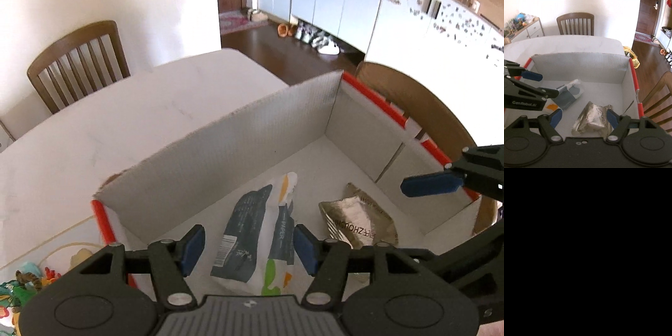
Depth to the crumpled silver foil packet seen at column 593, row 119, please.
about 0.195 meters
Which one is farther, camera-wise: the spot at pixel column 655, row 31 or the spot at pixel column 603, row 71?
the spot at pixel column 655, row 31
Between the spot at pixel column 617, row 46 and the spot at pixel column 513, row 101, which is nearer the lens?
the spot at pixel column 513, row 101
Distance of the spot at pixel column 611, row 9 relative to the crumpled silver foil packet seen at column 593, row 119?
about 1.171 meters
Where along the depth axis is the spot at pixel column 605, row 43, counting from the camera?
about 0.458 meters
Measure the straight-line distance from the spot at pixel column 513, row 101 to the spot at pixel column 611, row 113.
about 0.110 meters
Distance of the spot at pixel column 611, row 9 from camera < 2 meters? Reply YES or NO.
YES
